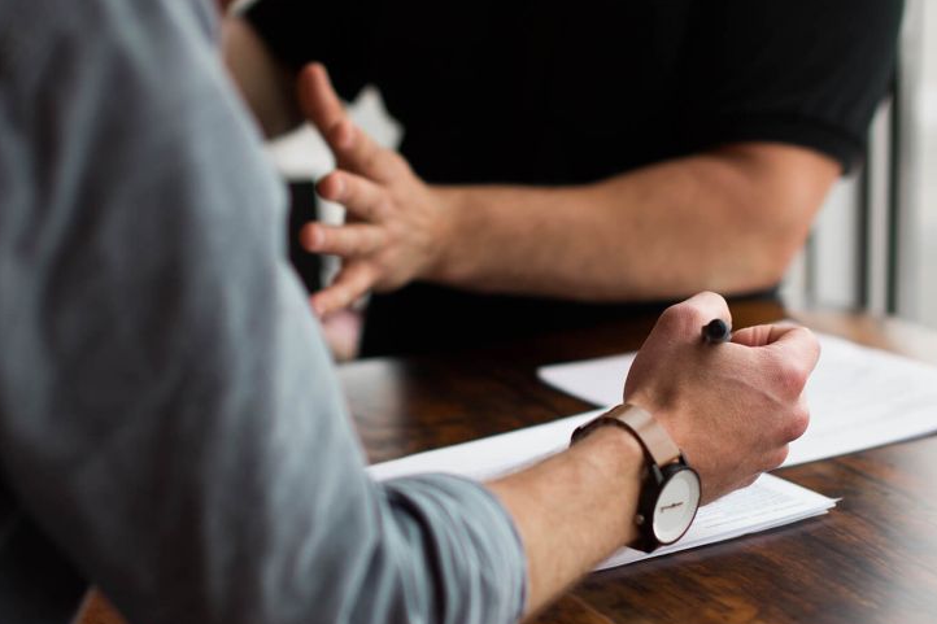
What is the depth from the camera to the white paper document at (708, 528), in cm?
103.4
